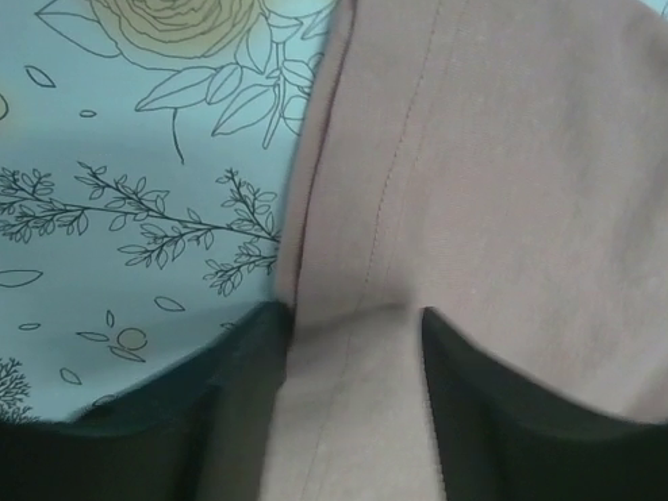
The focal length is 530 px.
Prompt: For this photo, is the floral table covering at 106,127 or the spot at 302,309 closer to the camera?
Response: floral table covering at 106,127

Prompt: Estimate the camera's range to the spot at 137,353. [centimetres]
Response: 14.5

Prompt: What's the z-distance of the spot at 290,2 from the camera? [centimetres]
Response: 11.8

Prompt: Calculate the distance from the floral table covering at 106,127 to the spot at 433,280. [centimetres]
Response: 9.9

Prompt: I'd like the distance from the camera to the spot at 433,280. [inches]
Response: 6.4

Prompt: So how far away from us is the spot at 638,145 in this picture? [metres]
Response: 0.160

